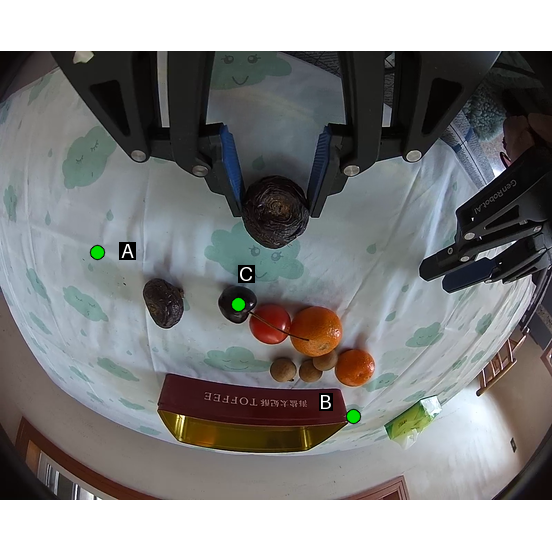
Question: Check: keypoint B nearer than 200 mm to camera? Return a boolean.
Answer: false

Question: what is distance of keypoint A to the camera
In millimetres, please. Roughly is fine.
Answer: The camera is 132 mm from keypoint A.

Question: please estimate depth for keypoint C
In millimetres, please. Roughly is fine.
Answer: Estimated at 140 mm.

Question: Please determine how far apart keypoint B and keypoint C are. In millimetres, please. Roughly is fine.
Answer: It's about 354 mm.

